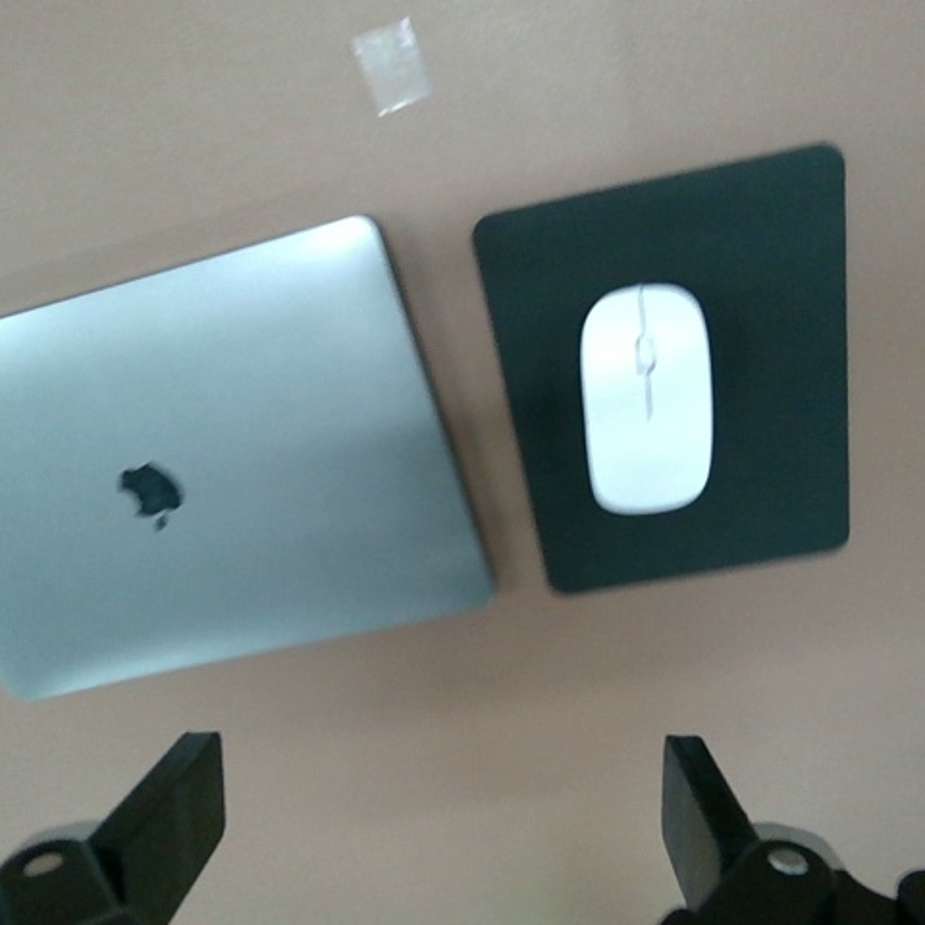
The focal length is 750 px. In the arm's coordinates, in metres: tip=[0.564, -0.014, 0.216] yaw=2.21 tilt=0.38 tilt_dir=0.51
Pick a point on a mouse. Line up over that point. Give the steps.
Mouse: at (644, 397)
Where the gripper would land: (490, 389)
Offset right in the picture ≈ 0.073 m
Offset up in the picture ≈ 0.001 m
Picture right, in the arm's axes = (cos(yaw), sin(yaw)) = (cos(2.21), sin(2.21)) = (-0.597, 0.803)
Picture up, in the arm's axes = (-sin(yaw), cos(yaw)) = (-0.803, -0.597)
Move = offset right * picture right + offset up * picture up = 0.073 * (-0.597, 0.803) + 0.001 * (-0.803, -0.597) = (-0.044, 0.058) m
Target = tip + move = (0.564, -0.014) + (-0.044, 0.058) = (0.520, 0.044) m
Length of the move = sqrt((-0.044)^2 + 0.058^2) = 0.073 m
Lined up to begin with (within 0.02 m)? 0.073 >= 0.02, so no
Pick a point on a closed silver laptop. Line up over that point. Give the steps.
Closed silver laptop: at (178, 465)
Where the gripper would land: (490, 389)
Offset right in the picture ≈ -0.156 m
Offset up in the picture ≈ -0.032 m
Picture right, in the arm's axes = (cos(yaw), sin(yaw)) = (cos(2.21), sin(2.21)) = (-0.597, 0.803)
Picture up, in the arm's axes = (-sin(yaw), cos(yaw)) = (-0.803, -0.597)
Move = offset right * picture right + offset up * picture up = -0.156 * (-0.597, 0.803) + (-0.032) * (-0.803, -0.597) = (0.119, -0.106) m
Target = tip + move = (0.564, -0.014) + (0.119, -0.106) = (0.683, -0.120) m
Length of the move = sqrt(0.119^2 + (-0.106)^2) = 0.159 m
Lined up to begin with (within 0.02 m)? 0.159 >= 0.02, so no
